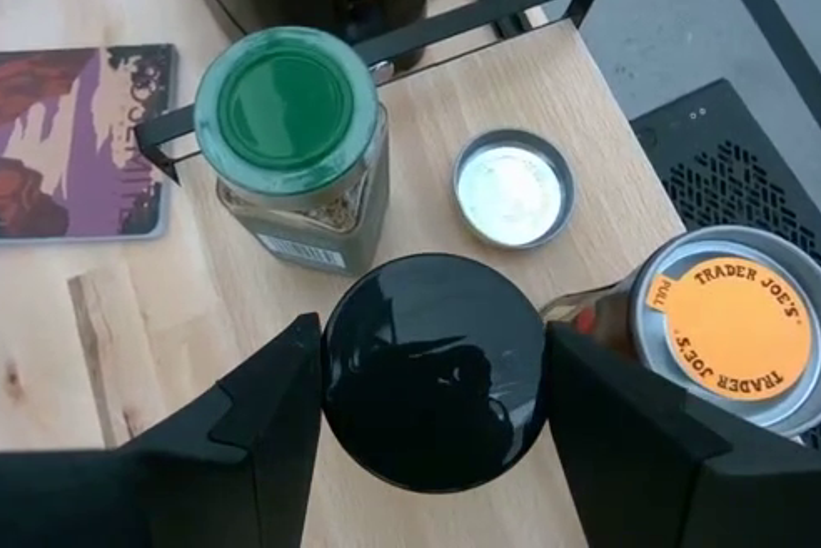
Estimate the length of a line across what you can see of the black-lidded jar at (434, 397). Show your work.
True span ≈ 4.3 cm
Opposite edges: (434, 254), (434, 493)
Apparent span = 493 - 254 = 239 px
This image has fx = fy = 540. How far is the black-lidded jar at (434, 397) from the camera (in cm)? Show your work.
Distance = focal length · true span / apparent span = 540 · 4.3 / 239 = 9.7 cm
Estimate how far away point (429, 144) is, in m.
0.240
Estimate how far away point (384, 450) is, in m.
0.096
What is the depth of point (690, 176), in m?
0.577
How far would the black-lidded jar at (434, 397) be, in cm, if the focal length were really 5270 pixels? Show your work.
Distance = focal length · true span / apparent span = 5270 · 4.3 / 239 = 94.8 cm
